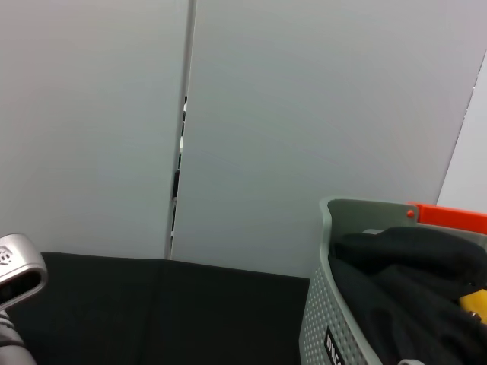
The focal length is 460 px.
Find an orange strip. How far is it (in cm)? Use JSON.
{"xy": [431, 214], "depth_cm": 57.1}
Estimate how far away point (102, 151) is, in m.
0.650
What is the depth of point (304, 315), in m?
0.546
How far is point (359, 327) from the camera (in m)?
0.364
